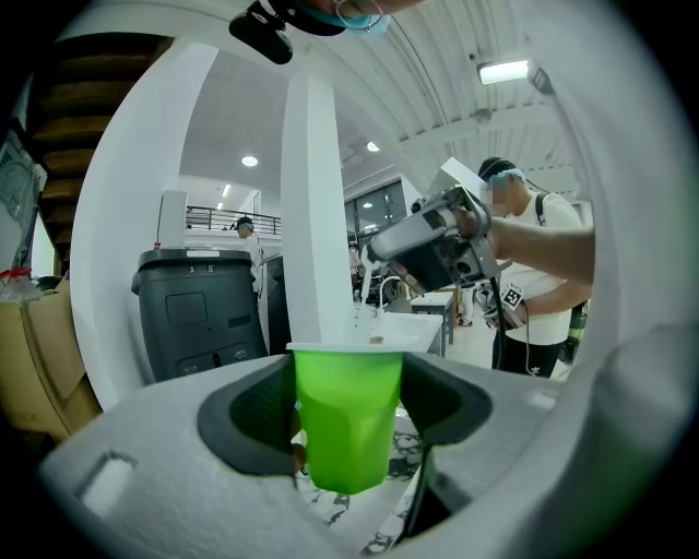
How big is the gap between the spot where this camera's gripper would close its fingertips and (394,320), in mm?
1152

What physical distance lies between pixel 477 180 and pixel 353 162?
5730mm

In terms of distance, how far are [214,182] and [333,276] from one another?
6152 mm

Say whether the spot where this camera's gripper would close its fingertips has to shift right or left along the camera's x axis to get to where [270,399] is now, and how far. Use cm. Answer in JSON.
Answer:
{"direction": "left", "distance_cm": 4.1}

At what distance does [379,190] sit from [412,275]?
6594mm

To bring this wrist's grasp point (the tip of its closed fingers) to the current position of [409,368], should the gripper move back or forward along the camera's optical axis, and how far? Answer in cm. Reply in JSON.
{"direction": "back", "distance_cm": 3.5}

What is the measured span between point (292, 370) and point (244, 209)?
6.861 meters

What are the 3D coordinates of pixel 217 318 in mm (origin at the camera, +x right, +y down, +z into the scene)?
(-557, 170, 576)

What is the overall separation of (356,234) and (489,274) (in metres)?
6.564

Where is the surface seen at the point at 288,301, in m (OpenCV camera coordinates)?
(-0.283, 0.110, 0.731)

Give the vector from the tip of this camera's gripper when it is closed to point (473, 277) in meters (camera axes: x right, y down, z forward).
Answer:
(0.143, -0.054, 0.065)

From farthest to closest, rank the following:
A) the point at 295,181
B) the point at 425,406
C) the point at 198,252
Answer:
the point at 295,181 → the point at 198,252 → the point at 425,406

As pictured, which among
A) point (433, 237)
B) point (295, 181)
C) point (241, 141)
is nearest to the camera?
point (433, 237)

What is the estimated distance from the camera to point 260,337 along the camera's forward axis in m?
0.760

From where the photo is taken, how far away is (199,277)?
52.5 centimetres

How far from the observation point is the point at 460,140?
1.587 meters

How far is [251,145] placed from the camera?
335.8cm

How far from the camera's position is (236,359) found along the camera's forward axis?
615mm

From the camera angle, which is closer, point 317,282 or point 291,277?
point 317,282

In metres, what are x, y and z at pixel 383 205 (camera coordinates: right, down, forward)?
(1.248, -2.686, 5.766)

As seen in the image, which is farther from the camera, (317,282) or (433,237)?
(317,282)

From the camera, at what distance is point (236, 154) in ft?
11.271

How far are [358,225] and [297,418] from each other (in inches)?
270.84

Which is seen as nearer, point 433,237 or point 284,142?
point 433,237

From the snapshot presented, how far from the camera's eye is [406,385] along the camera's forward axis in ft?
0.252

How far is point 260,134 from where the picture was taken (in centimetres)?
311.9

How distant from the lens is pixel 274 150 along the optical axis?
12.174 ft
